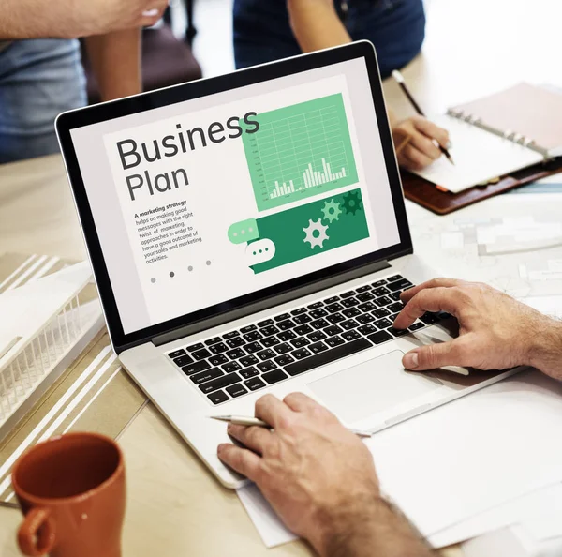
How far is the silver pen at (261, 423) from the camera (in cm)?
75.4
